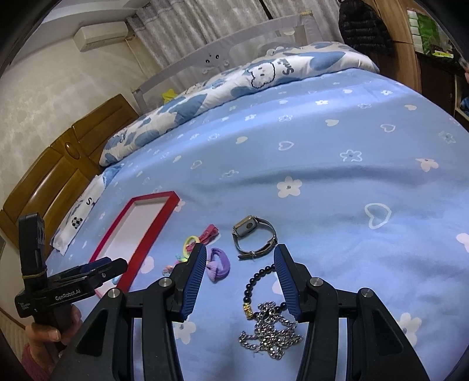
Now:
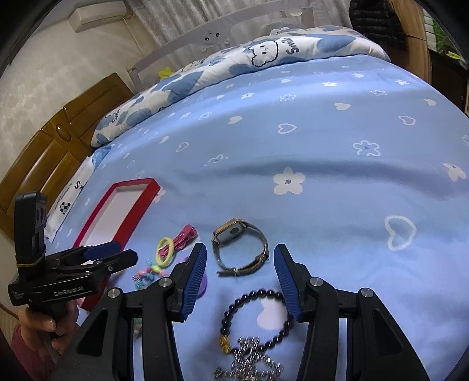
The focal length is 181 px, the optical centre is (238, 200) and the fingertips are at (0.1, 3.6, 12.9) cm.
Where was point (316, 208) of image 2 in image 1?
[311, 204]
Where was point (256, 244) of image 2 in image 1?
[267, 234]
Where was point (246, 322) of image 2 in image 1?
[264, 291]
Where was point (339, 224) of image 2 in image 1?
[329, 214]
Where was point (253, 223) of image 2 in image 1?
[263, 218]
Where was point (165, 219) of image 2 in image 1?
[188, 223]
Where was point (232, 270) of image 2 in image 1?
[250, 253]
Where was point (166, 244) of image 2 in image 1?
[192, 241]
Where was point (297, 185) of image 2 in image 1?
[296, 189]
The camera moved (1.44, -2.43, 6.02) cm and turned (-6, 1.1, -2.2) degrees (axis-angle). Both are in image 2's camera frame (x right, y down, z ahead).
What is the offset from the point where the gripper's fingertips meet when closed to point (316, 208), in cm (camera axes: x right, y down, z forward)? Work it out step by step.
In image 1: (311, 204)
Lens distortion: small
With the camera's turn undone = (311, 204) rotated by (6, -1.1, 2.2) degrees = (307, 188)
Shift in y = 188 − 208 = -20 px
Pixels from centre = 188 − 200 = -12 px
Depth = (focal length × move down − pixels from centre × move ahead) / shift = (181 × (-2.43) − (-12) × 6.02) / (-20) = (-439.83 − (-72.24)) / (-20) = -367.59 / (-20) = 18.4 cm
Right of the camera ≈ 8.5 cm
Down from the camera ≈ 0.8 cm
From the fingertips = (right, down, depth) − fingertips = (8.5, 0.8, 18.4) − (0.1, 3.6, 12.9) = (8.4, -2.8, 5.5) cm
Between the fingers? no
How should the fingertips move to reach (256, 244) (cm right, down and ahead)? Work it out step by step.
In image 1: (267, 234)
Lens distortion: small
With the camera's turn undone = (267, 234) rotated by (6, -1.1, 2.2) degrees = (262, 216)
Shift in y = 216 − 244 = -28 px
Pixels from centre = 216 − 200 = 16 px
Depth = (focal length × move down − pixels from centre × move ahead) / shift = (181 × (-2.43) − 16 × 6.02) / (-28) = (-439.83 − 96.32) / (-28) = -536.15 / (-28) = 19.1 cm
Right of the camera = (x − centre x) × depth / focal length = (256 − 238) × 19.1 / 181 = 1.9 cm
Down from the camera = (y − centre y) × depth / focal length = (244 − 200) × 19.1 / 181 = 4.6 cm
From the fingertips = (right, down, depth) − fingertips = (1.9, 4.6, 19.1) − (0.1, 3.6, 12.9) = (1.8, 1.0, 6.2) cm
Between the fingers? no
